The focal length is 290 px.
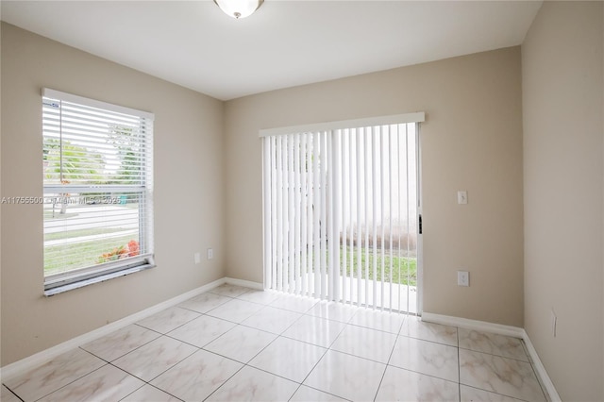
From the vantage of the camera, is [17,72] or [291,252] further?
[291,252]

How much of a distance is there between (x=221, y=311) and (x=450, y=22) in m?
3.21

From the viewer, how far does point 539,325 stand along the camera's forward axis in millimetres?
1970

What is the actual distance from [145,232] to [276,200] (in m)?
1.45

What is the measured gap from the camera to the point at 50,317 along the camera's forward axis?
7.15ft

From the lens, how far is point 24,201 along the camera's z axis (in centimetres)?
203

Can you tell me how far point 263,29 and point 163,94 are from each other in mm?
1517

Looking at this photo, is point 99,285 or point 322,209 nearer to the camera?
point 99,285

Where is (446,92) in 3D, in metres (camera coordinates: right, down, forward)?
(1.31, -0.98, 2.57)

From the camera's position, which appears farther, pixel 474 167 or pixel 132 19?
pixel 474 167

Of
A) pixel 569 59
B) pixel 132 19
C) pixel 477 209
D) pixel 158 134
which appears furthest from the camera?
pixel 158 134

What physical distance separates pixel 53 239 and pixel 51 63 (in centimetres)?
135

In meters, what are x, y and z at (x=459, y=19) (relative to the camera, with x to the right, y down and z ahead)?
(1.10, -1.27, 1.99)

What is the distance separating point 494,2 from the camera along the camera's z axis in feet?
5.92

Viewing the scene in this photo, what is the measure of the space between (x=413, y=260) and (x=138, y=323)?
2.74 metres

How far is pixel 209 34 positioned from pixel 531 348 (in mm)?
3372

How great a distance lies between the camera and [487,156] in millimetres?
2430

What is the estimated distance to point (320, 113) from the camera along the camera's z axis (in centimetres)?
314

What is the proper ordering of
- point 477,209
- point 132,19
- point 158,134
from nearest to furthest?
point 132,19 < point 477,209 < point 158,134

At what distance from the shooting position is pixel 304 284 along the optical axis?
10.8 ft

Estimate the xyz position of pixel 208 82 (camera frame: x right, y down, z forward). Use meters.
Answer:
(-1.04, -1.31, 3.15)

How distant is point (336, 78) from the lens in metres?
3.04

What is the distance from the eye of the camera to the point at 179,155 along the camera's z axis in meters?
3.21
